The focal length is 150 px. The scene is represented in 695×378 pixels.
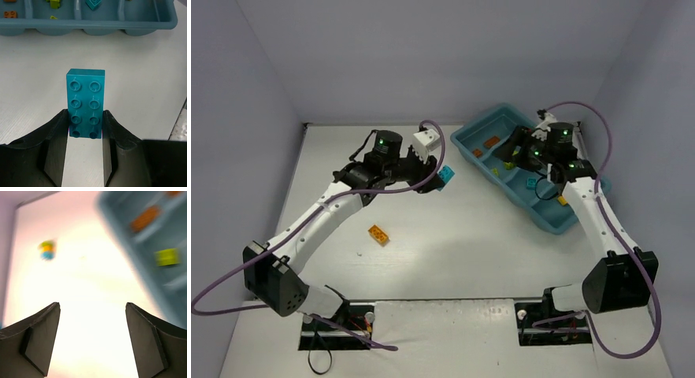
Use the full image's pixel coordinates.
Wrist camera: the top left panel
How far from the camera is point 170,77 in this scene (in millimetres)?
474

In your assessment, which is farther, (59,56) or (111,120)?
(59,56)

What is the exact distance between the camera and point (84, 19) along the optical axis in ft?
1.45

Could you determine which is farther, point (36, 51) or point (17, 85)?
point (36, 51)

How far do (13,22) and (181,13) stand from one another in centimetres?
53.8

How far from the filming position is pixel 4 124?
0.35 m

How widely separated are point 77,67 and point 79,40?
81 mm

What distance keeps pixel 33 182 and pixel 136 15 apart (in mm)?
527

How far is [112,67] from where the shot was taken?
0.44 metres

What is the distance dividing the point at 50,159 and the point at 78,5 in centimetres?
40.6

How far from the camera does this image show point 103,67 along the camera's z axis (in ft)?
1.43

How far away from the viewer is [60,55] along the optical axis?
1.368 feet

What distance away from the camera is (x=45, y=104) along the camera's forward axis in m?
0.38

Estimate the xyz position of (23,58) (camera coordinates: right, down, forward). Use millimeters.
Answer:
(-182, -90, 395)

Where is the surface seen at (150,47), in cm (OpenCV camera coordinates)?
(17.6, -14.3, 48.3)

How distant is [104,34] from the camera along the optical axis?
432mm
